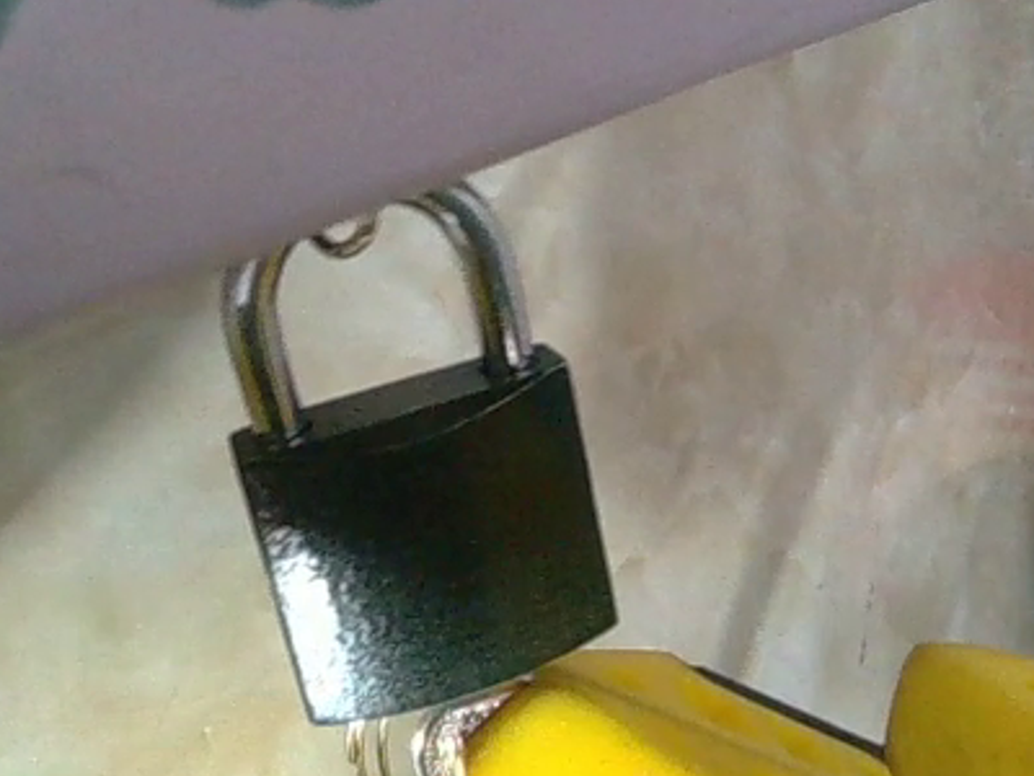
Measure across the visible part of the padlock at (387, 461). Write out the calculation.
True size: about 3.3 cm
Edges: (248, 501), (574, 408)
Size in pixels = sqrt((574 - 248)^2 + (501 - 408)^2) = 339 px
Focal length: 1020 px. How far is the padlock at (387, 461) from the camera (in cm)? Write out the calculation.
Distance from the camera = focal length * true size / size in pixels = 1020 * 3.3 / 339 = 9.9 cm
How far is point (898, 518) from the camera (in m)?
0.286
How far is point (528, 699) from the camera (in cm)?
10.3
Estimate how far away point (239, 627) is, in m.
0.133
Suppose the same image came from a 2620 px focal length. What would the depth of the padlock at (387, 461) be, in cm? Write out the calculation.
Distance from the camera = focal length * true size / size in pixels = 2620 * 3.3 / 339 = 25.5 cm
